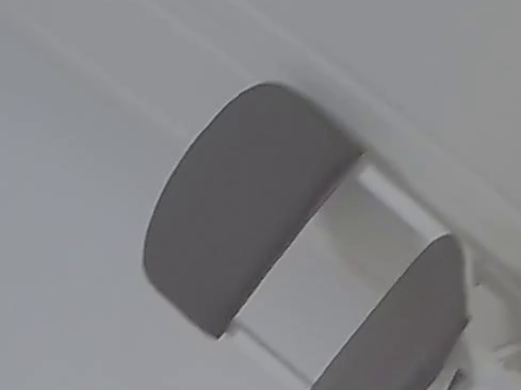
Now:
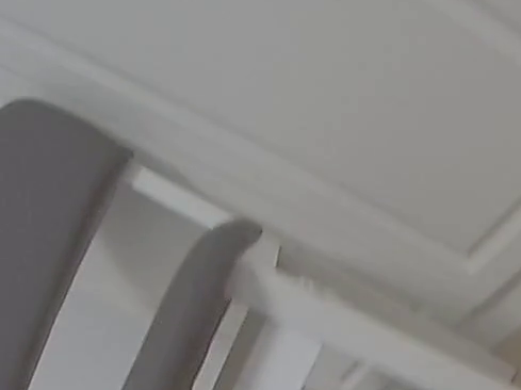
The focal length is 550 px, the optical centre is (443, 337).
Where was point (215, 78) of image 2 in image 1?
[447, 112]
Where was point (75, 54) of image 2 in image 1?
[327, 58]
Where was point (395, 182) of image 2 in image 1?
out of view
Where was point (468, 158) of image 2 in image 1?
out of view
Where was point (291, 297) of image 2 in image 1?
[485, 367]
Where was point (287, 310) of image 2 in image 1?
[480, 375]
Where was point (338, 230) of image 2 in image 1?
[518, 248]
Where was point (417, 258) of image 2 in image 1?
out of view
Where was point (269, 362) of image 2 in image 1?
out of view
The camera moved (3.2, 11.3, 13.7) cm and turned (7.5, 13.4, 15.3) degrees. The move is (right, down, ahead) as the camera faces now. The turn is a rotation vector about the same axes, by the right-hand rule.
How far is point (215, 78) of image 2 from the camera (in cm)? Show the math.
In image 1: (447, 112)
Lens distortion: too large to triangulate
Depth: about 54.3 cm
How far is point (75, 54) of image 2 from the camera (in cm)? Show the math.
In image 1: (327, 58)
Lens distortion: too large to triangulate
Depth: about 51.5 cm
